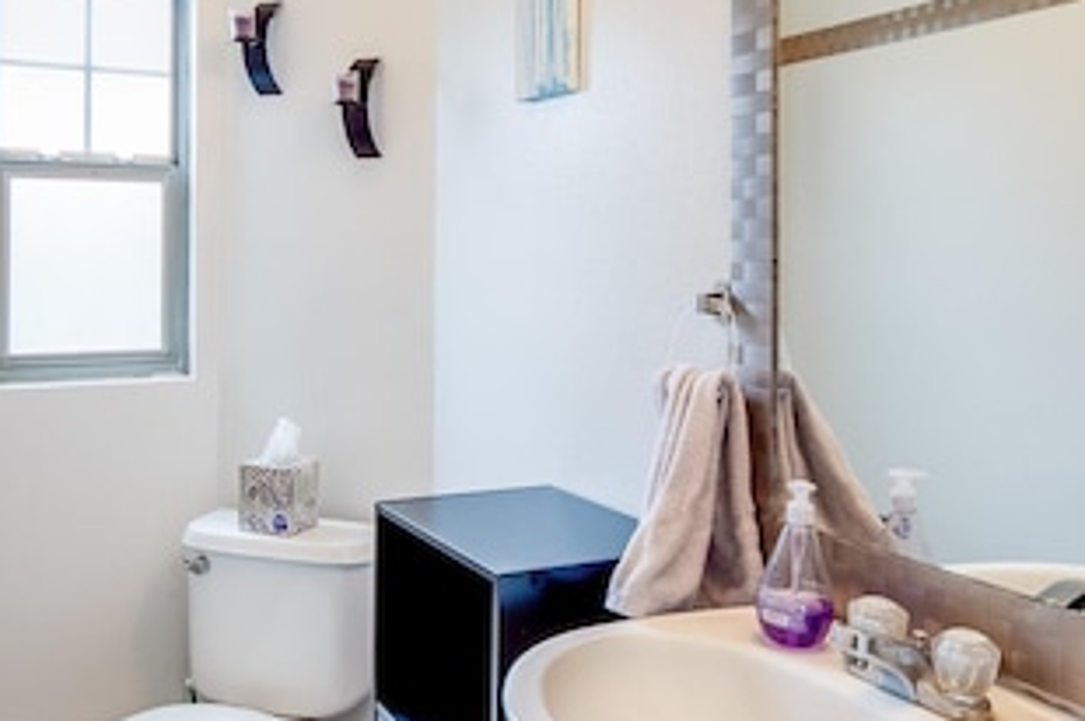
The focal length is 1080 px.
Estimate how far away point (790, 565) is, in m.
1.223
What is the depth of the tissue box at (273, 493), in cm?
231.2
